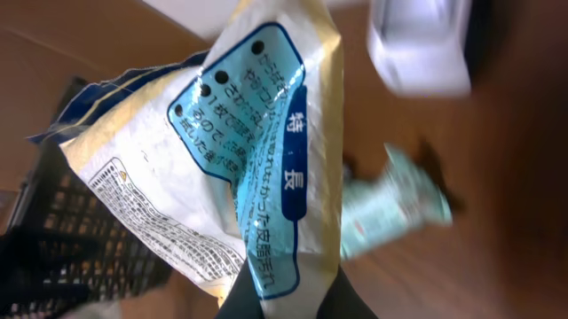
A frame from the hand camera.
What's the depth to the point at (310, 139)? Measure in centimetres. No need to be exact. ~7 cm
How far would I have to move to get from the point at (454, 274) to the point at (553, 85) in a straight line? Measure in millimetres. ~179 mm
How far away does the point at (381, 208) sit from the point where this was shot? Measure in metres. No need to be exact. ~0.27 m
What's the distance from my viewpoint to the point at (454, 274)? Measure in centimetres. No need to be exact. ~25 cm
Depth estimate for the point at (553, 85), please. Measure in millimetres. ~239 mm
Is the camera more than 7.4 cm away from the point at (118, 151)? Yes
